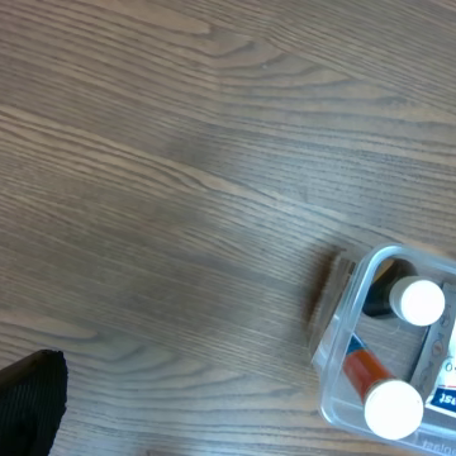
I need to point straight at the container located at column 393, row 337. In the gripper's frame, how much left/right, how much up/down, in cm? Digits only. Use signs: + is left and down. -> -12.2, 18.5
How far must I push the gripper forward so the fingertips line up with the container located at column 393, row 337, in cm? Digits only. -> 22.7
